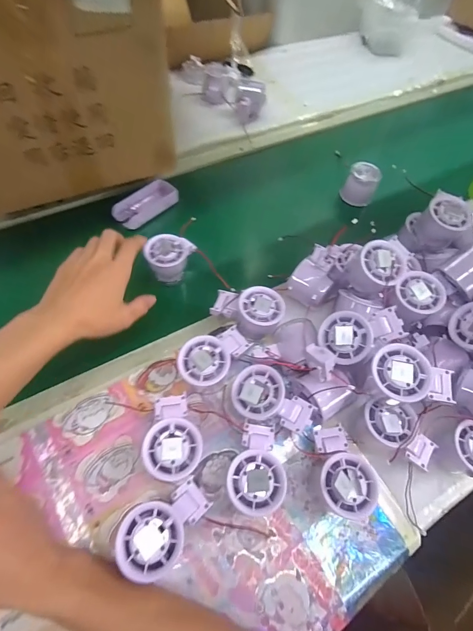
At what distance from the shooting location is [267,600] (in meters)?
0.318

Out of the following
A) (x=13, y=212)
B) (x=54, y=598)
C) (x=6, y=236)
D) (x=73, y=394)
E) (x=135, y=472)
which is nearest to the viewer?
(x=54, y=598)

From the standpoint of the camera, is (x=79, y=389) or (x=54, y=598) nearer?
(x=54, y=598)

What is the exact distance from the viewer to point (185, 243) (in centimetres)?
48.0

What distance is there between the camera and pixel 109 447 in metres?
0.366

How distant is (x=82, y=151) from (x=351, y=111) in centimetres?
58.3

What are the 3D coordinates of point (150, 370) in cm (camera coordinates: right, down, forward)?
(-10.9, 6.9, 41.1)

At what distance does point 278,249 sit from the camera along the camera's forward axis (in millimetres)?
778

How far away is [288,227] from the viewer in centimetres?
75.5

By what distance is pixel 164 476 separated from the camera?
1.029ft

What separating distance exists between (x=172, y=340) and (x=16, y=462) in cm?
21.6

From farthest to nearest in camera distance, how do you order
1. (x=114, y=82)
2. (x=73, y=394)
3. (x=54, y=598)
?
(x=114, y=82) → (x=73, y=394) → (x=54, y=598)

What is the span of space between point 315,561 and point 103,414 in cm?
27.8

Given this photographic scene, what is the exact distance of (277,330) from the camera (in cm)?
41.5

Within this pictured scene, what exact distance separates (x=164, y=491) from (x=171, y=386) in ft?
0.378

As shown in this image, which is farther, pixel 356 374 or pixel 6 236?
pixel 6 236

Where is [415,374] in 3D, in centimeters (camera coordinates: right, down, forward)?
(17.9, 5.9, 32.5)

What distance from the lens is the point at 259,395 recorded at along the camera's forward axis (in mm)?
349

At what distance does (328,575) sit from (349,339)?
9.55 inches

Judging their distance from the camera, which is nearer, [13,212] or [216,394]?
[216,394]

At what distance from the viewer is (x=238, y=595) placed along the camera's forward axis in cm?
31.5

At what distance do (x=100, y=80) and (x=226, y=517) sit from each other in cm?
55.1

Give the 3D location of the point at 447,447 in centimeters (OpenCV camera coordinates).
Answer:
(24.9, 15.5, 38.3)
